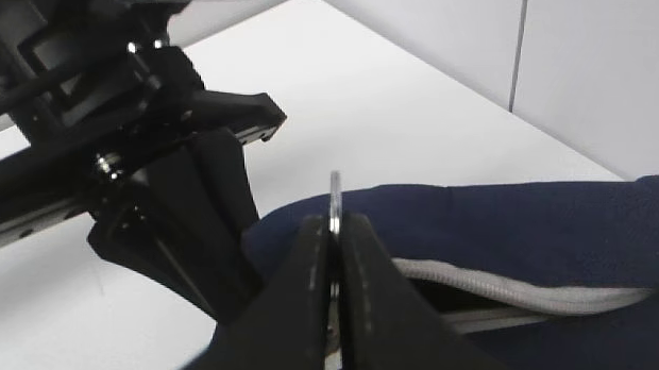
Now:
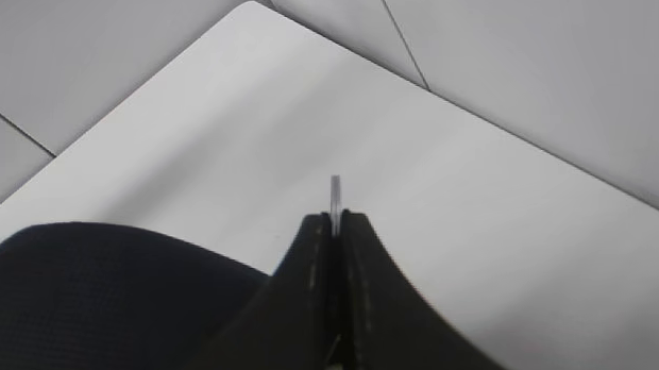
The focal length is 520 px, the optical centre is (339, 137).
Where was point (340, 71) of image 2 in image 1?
[426, 80]
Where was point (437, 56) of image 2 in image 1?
[546, 89]
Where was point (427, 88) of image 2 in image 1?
[511, 110]
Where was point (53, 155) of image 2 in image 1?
hidden
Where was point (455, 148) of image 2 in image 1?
[540, 153]
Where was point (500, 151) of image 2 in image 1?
[575, 161]
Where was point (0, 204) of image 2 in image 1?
hidden
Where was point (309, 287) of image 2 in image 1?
on the gripper
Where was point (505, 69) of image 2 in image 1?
[616, 108]
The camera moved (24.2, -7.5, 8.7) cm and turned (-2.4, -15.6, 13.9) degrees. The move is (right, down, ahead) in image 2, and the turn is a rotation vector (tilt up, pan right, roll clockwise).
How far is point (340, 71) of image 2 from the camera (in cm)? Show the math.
Same point in image 1: (426, 80)
Lens distortion: small
With the camera's turn undone = (426, 80) rotated by (2.4, 15.6, -13.9) degrees = (561, 13)
Disparity in x = 561 - 340 = 221 px
Pixels from centre = 561 - 339 = 222 px
Depth = (focal length · move right - pixels from centre · move ahead) / disparity = (520 · 24.2 - 222 · 8.7) / 221 = (12584 - 1931.4) / 221 = 10652.6 / 221 = 48.2 cm
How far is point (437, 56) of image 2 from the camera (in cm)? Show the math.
Same point in image 1: (546, 89)
Lens distortion: small
With the camera's turn undone = (546, 89) rotated by (2.4, 15.6, -13.9) degrees = (711, -19)
Disparity in x = 711 - 437 = 274 px
Pixels from centre = 711 - 339 = 372 px
Depth = (focal length · move right - pixels from centre · move ahead) / disparity = (520 · 24.2 - 372 · 8.7) / 274 = (12584 - 3236.4) / 274 = 9347.6 / 274 = 34.1 cm
